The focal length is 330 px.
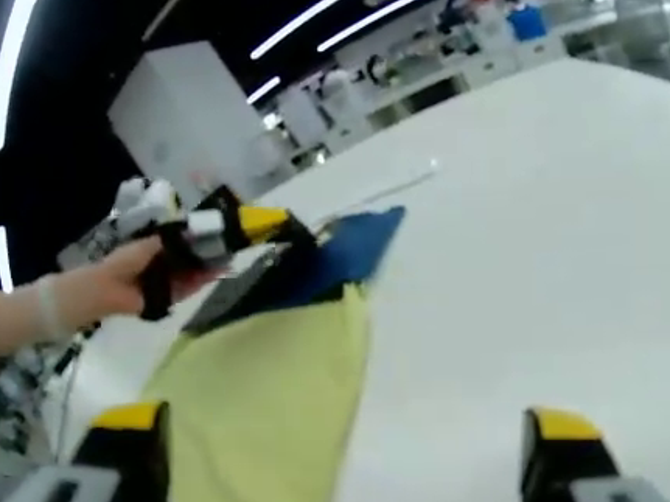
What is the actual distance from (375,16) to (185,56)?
13.700 feet

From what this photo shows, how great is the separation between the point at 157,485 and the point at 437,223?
322 millimetres

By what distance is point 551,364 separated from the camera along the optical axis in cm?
13.5

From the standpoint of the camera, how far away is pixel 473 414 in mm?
141

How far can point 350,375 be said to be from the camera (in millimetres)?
217

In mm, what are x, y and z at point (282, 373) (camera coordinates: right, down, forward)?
(-45, 104, 261)

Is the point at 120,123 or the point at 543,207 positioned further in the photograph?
the point at 120,123

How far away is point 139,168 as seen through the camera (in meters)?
3.15

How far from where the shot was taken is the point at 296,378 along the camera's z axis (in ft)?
0.80

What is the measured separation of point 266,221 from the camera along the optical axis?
0.34 meters

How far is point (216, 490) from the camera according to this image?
17.8 centimetres

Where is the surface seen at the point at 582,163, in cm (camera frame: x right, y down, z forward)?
(24.8, -8.9, 25.2)

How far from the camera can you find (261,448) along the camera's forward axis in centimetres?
19.7

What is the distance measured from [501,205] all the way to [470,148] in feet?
0.70

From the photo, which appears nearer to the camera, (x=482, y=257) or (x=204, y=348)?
(x=482, y=257)

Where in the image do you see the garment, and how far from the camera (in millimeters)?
(271, 398), 241 millimeters

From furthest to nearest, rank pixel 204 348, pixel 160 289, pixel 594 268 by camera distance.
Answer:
pixel 204 348
pixel 160 289
pixel 594 268

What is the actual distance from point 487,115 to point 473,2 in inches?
261.92
